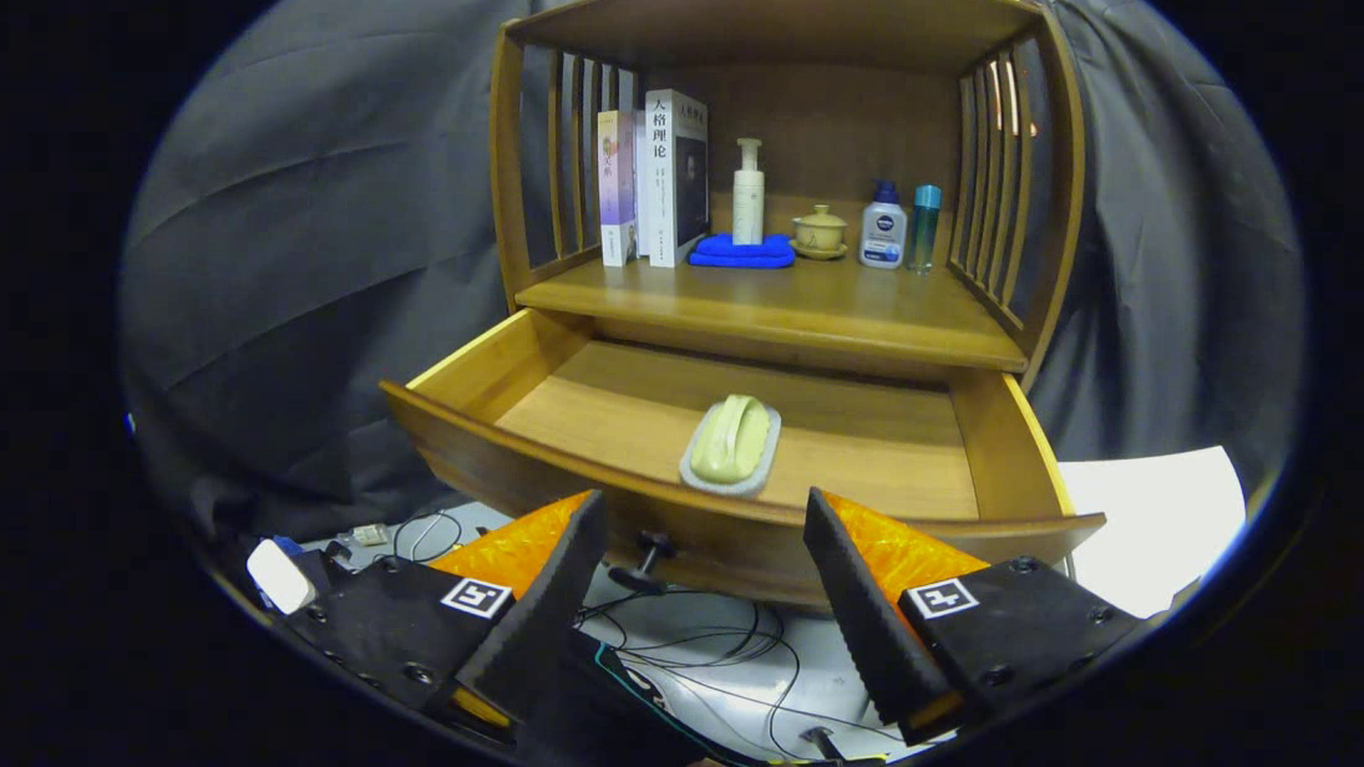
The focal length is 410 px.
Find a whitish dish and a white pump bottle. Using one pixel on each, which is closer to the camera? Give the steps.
Whitish dish: at (730, 443), depth ≈ 33.7 cm
White pump bottle: at (749, 193), depth ≈ 52.6 cm
Comparison: 33.7 < 52.6
Closer: whitish dish
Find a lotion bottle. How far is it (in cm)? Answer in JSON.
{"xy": [885, 228], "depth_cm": 50.4}
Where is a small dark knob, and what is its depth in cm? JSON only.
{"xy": [654, 552], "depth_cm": 20.2}
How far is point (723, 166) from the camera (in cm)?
60.7
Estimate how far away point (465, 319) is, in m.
0.839
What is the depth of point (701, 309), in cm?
37.7
